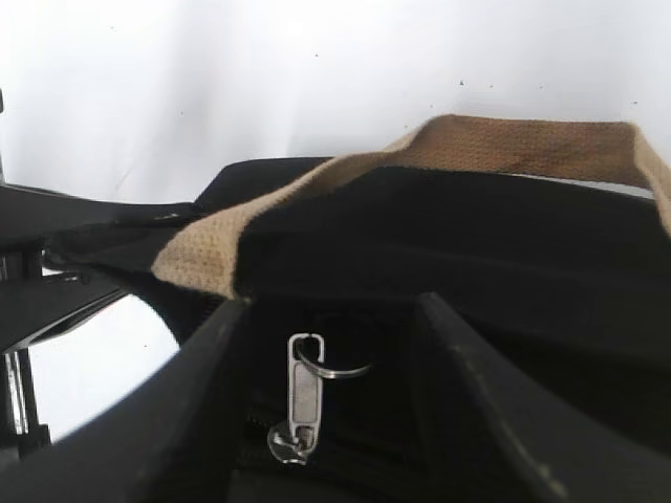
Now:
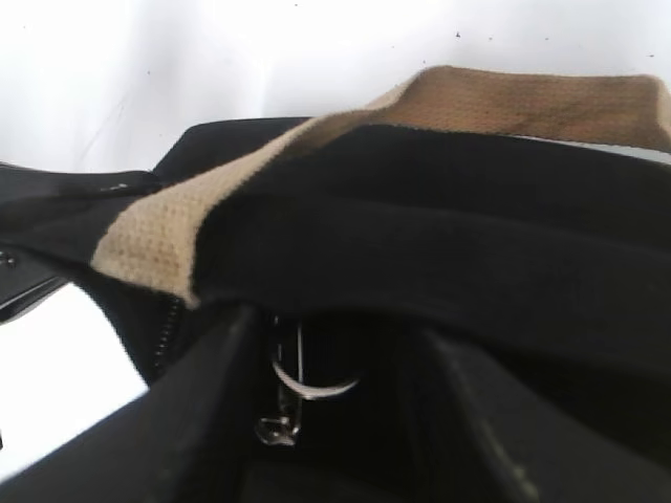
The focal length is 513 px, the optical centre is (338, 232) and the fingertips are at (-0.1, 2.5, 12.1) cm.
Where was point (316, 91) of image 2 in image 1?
[334, 131]
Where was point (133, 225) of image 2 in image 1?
[188, 239]
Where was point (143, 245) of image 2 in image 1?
[195, 253]
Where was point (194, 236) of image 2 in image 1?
[237, 239]
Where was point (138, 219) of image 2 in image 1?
[192, 234]
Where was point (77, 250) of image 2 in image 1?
[137, 263]
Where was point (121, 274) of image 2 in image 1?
[175, 276]
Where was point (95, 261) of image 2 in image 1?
[155, 267]
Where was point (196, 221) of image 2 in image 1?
[239, 228]
